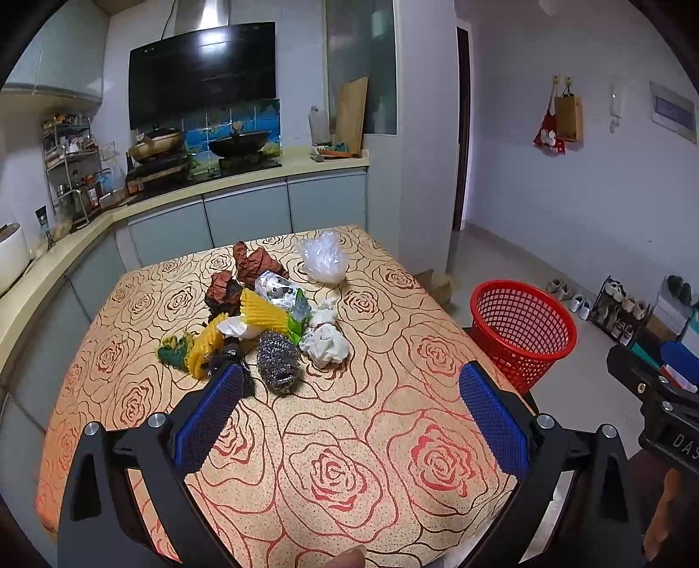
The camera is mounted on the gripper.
Input: Which one is more distant from the lens: the spot at pixel (556, 378) or the spot at pixel (218, 301)?
Output: The spot at pixel (556, 378) is farther.
Input: Relative to the spot at pixel (420, 492), how far back does the spot at pixel (312, 258) sit in meters?
Output: 0.257 m, approximately.
Input: Can you tell how far the spot at pixel (309, 364) is from the camera in meters?
Output: Its depth is about 0.313 m.
Input: How far does the spot at pixel (309, 364) sit from the spot at pixel (420, 492) in meters?
Output: My estimate is 0.194 m.
